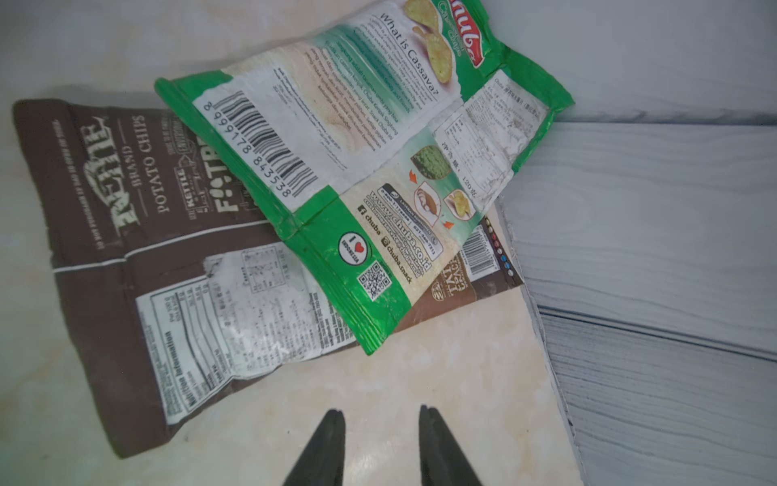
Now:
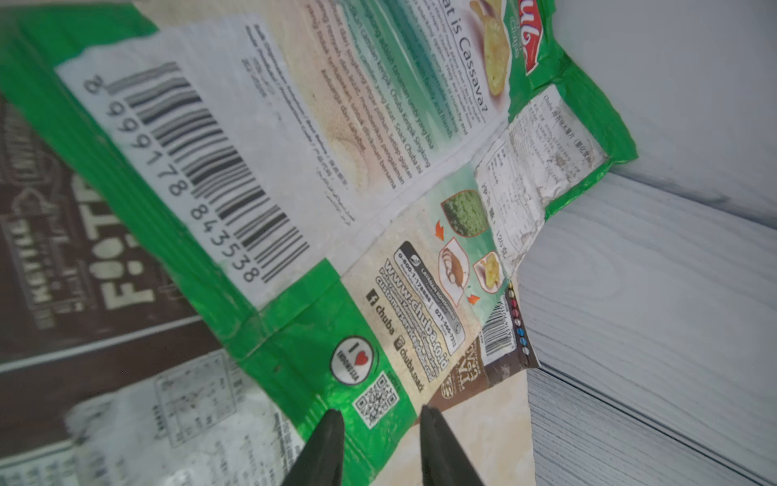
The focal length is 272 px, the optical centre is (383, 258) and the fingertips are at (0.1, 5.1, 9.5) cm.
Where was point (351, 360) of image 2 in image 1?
[351, 247]
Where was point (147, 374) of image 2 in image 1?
[237, 248]
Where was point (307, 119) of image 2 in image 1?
[312, 114]
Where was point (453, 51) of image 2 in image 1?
[403, 59]
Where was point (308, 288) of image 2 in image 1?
[319, 201]
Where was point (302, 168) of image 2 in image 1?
[311, 139]
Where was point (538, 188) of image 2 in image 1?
[504, 148]
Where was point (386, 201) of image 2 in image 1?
[369, 158]
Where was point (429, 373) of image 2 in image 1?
[415, 270]
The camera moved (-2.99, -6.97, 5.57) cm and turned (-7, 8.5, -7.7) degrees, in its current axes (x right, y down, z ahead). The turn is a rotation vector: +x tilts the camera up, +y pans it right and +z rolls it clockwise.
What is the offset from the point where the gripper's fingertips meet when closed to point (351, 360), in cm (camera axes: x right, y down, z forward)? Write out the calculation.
Same point in image 1: (351, 247)
Lens distortion: small
With the camera's turn undone = (351, 247) rotated by (7, -8.5, 7.7) degrees = (313, 205)
Shift in y = 205 − 360 = -155 px
Pixels from centre = 205 − 258 = -53 px
Depth = (focal length × move down − pixels from centre × move ahead) ÷ shift = (272 × (-6.97) − (-53) × 5.57) ÷ (-155) = (-1895.84 − (-295.21)) ÷ (-155) = -1600.63 ÷ (-155) = 10.3 cm
Right of the camera ≈ -1.2 cm
Down from the camera ≈ 3.6 cm
From the fingertips = (right, down, depth) − fingertips = (-1.2, 3.6, 10.3) − (0.1, 5.1, 9.5) = (-1.3, -1.5, 0.8) cm
Would closing now pinch that exact spot? maybe
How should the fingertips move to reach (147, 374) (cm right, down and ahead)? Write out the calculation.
Same point in image 1: (237, 248)
Lens distortion: small
With the camera's turn undone = (237, 248) rotated by (7, -8.5, 7.7) degrees = (182, 187)
Shift in y = 187 − 374 = -187 px
Pixels from centre = 187 − 258 = -71 px
Depth = (focal length × move down − pixels from centre × move ahead) ÷ shift = (272 × (-6.97) − (-71) × 5.57) ÷ (-187) = (-1895.84 − (-395.47)) ÷ (-187) = -1500.37 ÷ (-187) = 8.0 cm
Right of the camera ≈ -7.0 cm
Down from the camera ≈ 3.2 cm
From the fingertips = (right, down, depth) − fingertips = (-7.0, 3.2, 8.0) − (0.1, 5.1, 9.5) = (-7.1, -1.9, -1.5) cm
Would closing now pinch that exact spot? no
